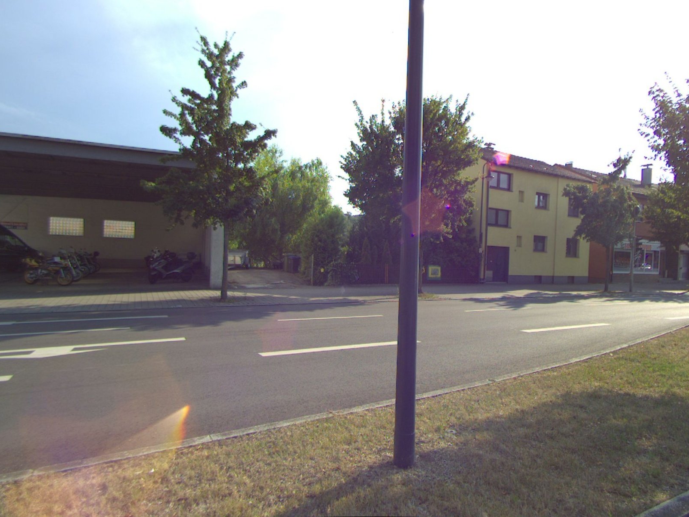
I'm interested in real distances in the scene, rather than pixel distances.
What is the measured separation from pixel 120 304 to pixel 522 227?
23.0 m

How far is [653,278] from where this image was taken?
3386 cm

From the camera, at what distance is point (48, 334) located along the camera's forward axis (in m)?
7.99

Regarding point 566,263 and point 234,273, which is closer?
point 234,273

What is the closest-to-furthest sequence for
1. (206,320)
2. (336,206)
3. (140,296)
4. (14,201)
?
(206,320) → (140,296) → (336,206) → (14,201)

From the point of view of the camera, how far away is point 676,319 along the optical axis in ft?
35.0

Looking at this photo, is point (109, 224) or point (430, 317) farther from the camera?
point (109, 224)

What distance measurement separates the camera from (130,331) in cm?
830

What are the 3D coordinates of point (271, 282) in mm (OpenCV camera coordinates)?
(-3151, 1034, 18890)

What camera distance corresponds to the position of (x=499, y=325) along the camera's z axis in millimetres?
9499

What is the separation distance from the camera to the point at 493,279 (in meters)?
25.4

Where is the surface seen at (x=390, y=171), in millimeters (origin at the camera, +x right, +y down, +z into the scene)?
(1865, -3370, 17032)

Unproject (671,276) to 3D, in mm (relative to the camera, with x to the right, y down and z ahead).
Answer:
(28694, 1507, 35367)

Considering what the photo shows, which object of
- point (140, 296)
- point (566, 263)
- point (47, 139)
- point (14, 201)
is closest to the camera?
point (140, 296)

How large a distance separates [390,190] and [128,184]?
15.0m

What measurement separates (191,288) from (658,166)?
48.9ft

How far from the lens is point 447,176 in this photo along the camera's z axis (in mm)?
18004

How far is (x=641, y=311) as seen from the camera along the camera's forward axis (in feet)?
41.0

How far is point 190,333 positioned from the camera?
26.5 feet

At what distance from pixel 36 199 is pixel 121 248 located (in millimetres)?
6089

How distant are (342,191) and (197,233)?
2124cm

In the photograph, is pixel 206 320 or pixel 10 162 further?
pixel 10 162

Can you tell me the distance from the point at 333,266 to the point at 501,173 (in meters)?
13.4
